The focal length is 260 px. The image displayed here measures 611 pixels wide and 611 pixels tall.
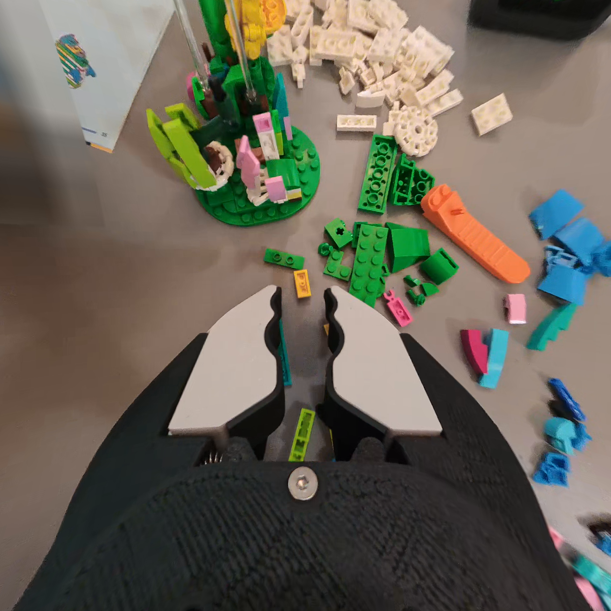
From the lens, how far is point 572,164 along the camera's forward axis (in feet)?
0.513

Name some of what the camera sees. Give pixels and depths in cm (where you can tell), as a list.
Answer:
- finished green flower model [257, 172]: 12.3 cm
- teal strip [283, 354]
- small yellow plate [302, 283]: 15.4 cm

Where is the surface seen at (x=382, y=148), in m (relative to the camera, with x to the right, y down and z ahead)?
(0.048, -0.098, 0.160)

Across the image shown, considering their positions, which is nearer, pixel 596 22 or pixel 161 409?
pixel 161 409

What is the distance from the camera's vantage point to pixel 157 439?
0.061 meters

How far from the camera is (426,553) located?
0.136 feet

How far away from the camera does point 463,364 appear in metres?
0.149

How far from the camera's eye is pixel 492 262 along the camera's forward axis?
0.485 ft

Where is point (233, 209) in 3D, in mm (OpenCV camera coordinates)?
(-44, -58, 155)

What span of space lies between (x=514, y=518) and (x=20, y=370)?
0.800ft

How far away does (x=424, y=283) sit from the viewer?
150 millimetres

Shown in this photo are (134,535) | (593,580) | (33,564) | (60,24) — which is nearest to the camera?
(134,535)

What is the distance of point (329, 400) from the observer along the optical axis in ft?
0.239

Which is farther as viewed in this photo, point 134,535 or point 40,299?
point 40,299

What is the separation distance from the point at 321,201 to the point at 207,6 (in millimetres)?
105

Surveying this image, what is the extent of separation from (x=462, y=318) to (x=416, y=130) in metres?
0.118

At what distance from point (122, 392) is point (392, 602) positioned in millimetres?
172

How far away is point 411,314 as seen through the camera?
6.02 inches
